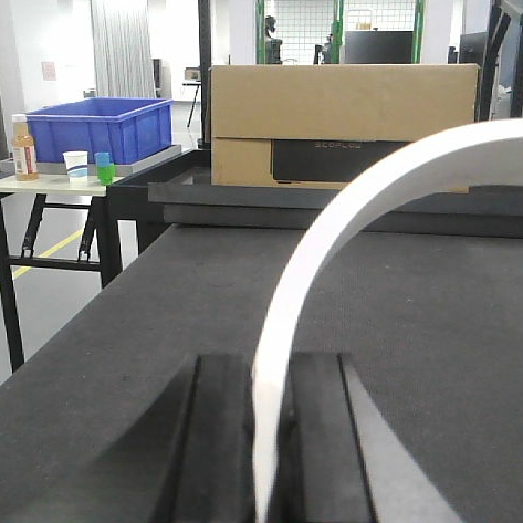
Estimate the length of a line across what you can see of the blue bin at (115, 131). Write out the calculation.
True span ~ 45.8 cm
Edges: (30, 131), (170, 131)
Span in pixels = 170 - 30 = 140 px
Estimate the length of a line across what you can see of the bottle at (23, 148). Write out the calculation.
True span ~ 18.7 cm
Edges: (19, 114), (27, 180)
Span in pixels = sqrt((27 - 19)**2 + (180 - 114)**2) = 66 px
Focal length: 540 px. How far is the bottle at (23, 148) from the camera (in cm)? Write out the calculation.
Distance from the camera = focal length * true span / span in pixels = 540 * 18.7 / 66 = 153.0 cm
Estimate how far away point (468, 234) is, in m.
0.942
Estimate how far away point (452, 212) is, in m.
0.932
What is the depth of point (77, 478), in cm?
7.3
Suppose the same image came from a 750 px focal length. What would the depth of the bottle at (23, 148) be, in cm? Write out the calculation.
Distance from the camera = focal length * true span / span in pixels = 750 * 18.7 / 66 = 212.5 cm
